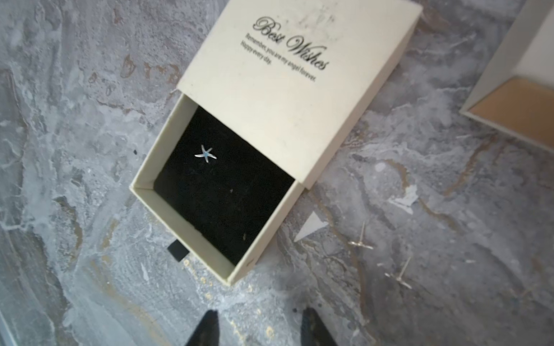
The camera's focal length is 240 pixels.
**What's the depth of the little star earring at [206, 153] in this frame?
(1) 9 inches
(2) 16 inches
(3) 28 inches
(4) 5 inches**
(4) 5 inches

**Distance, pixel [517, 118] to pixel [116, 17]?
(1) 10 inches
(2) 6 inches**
(1) 10 inches

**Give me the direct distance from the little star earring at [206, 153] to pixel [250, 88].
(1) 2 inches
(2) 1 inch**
(1) 2 inches

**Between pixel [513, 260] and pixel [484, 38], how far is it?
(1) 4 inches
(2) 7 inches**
(1) 4 inches

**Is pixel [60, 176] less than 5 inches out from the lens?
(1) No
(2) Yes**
(1) No

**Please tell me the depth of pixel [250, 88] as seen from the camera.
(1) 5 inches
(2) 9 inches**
(1) 5 inches

